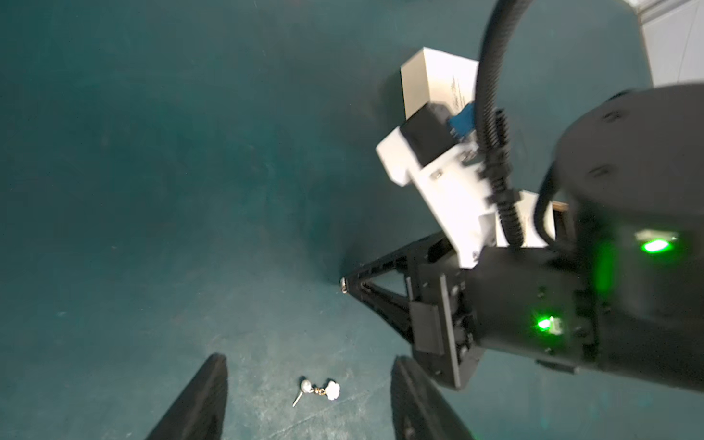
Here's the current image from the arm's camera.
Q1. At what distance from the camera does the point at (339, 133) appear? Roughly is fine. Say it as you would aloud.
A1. Twenty-nine centimetres.

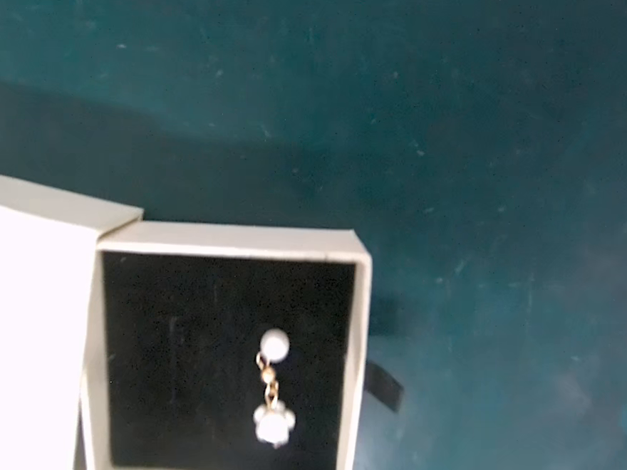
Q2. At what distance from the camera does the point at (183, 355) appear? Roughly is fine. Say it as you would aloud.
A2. Thirteen centimetres.

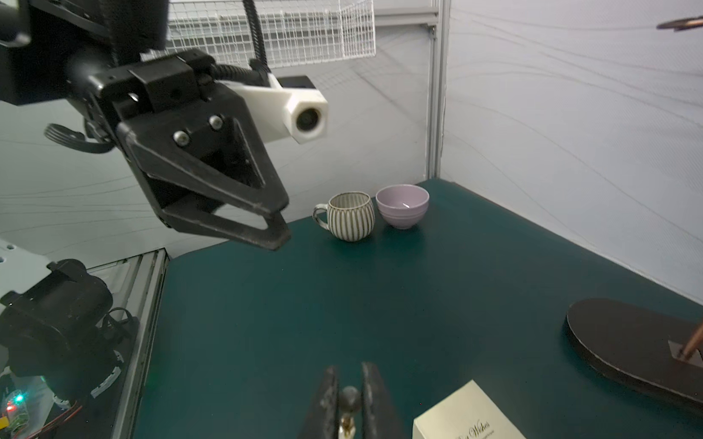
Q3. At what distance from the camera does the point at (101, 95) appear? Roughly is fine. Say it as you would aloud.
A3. Fourteen centimetres.

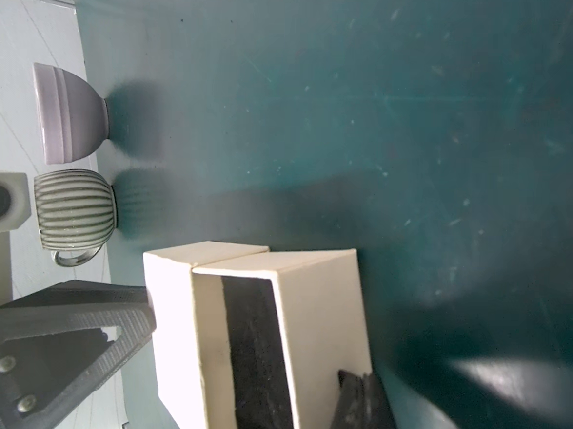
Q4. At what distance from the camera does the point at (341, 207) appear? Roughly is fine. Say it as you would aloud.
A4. Twelve centimetres.

